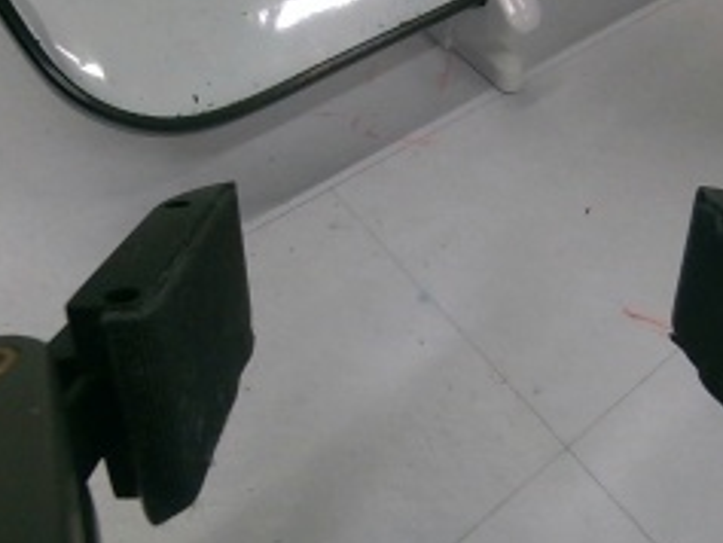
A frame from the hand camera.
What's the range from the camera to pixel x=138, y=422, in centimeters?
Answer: 8 cm
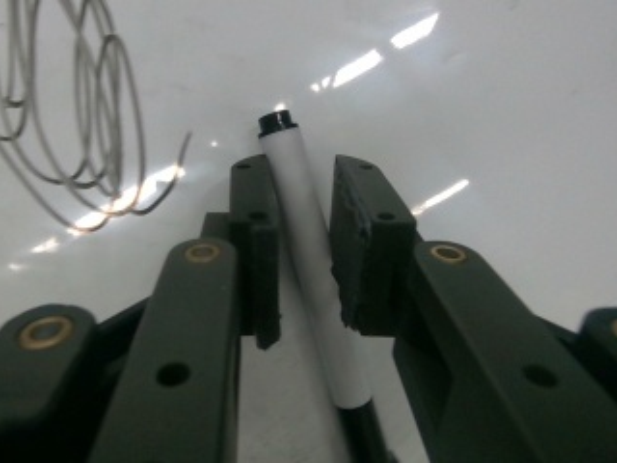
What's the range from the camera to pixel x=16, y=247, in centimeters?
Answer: 10 cm
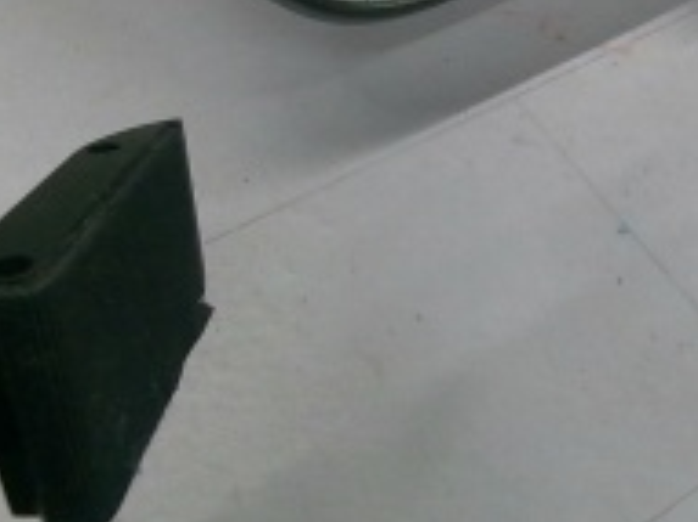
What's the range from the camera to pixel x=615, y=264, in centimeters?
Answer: 16 cm
